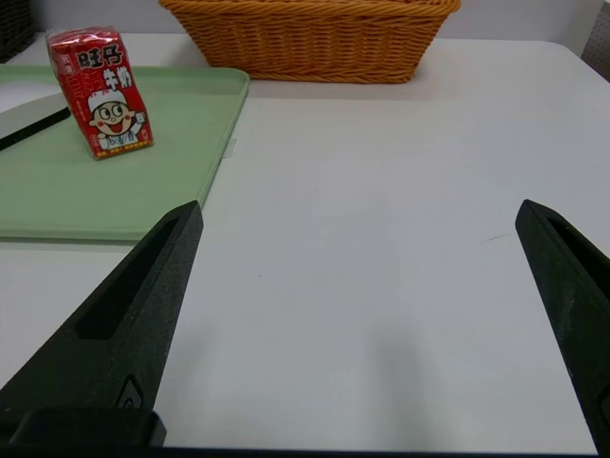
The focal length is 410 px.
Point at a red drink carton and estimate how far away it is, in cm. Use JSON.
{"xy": [86, 49], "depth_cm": 28.6}
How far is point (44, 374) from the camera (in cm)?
6.4
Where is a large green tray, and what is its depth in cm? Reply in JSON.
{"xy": [40, 193], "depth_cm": 30.0}
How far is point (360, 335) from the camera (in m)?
0.21
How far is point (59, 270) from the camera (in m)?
0.25
